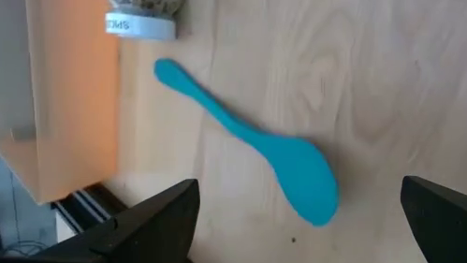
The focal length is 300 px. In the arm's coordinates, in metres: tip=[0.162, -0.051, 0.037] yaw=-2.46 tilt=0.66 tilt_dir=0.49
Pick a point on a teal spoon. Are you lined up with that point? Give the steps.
Teal spoon: at (298, 160)
Going straight down, the gripper lands at: (355, 152)
Error right in the picture ≈ -0.032 m
Error up in the picture ≈ -0.009 m
Picture right, in the arm's axes = (cos(yaw), sin(yaw)) = (cos(-2.46), sin(-2.46)) = (-0.777, -0.630)
Picture up, in the arm's axes = (-sin(yaw), cos(yaw)) = (0.630, -0.777)
Move = error right × picture right + error up × picture up = -0.032 × (-0.777, -0.630) + (-0.009) × (0.630, -0.777) = (0.019, 0.027) m
New position = tip + move = (0.162, -0.051) + (0.019, 0.027) = (0.181, -0.024) m
Length of the move = √(0.019² + 0.027²) = 0.033 m
Lined up (within 0.02 m)? 0.033 ≥ 0.02, so no
